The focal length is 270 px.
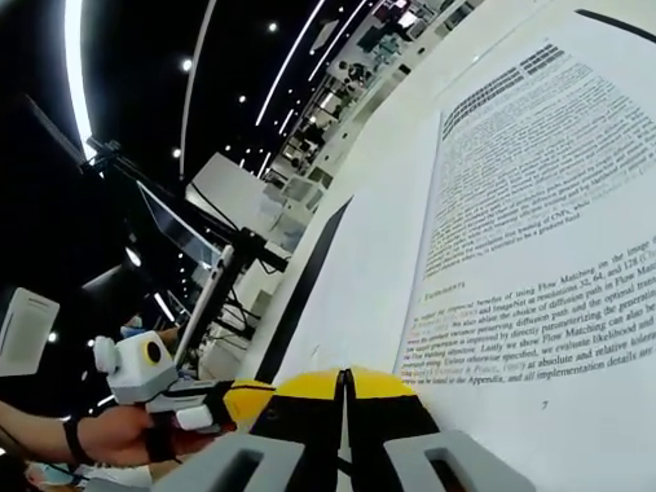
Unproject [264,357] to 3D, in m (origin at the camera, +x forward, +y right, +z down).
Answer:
(0.355, -0.090, 0.156)

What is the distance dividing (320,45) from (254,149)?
277.3cm

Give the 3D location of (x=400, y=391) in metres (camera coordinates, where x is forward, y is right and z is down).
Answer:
(0.085, 0.025, 0.052)

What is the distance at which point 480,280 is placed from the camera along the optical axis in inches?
3.63

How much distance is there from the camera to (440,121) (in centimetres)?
23.3

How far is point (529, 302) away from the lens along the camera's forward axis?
6.6 centimetres

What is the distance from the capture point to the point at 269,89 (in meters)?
4.786

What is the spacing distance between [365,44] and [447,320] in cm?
599.6

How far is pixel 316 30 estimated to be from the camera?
179.56 inches

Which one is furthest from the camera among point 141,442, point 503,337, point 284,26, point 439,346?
point 284,26

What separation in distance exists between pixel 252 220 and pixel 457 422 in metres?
4.478

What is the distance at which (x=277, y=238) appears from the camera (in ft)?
14.147

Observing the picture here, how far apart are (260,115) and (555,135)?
232.69 inches

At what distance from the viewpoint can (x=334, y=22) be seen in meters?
4.534

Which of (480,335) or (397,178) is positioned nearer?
(480,335)

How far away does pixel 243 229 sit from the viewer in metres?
0.682

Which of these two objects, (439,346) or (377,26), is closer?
(439,346)

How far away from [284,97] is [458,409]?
6241 millimetres

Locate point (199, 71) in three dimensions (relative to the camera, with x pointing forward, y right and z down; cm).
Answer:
(283.4, -174.0, -233.7)

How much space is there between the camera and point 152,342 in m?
0.229

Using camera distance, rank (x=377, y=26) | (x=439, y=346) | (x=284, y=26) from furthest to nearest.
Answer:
(x=377, y=26) > (x=284, y=26) > (x=439, y=346)

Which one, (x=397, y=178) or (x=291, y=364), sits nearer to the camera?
(x=291, y=364)

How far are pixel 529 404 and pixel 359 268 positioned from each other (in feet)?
0.580
